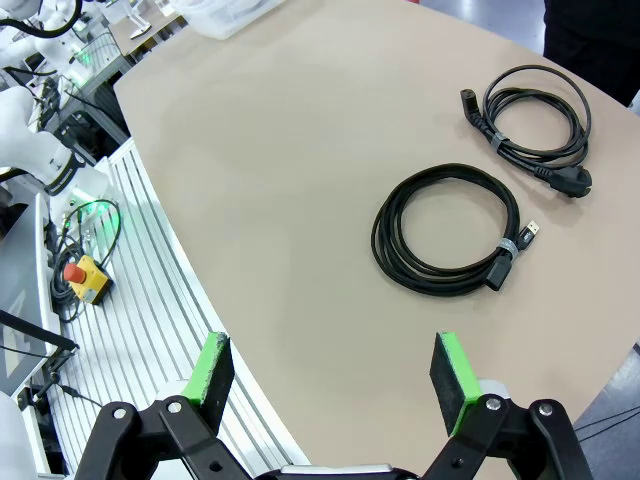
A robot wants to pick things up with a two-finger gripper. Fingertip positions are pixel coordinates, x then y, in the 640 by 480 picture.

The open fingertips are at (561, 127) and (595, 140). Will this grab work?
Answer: Yes

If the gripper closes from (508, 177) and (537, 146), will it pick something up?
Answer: Yes

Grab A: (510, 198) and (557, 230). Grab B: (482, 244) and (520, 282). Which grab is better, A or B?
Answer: B

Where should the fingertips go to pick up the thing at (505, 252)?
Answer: [[482, 233], [532, 268]]

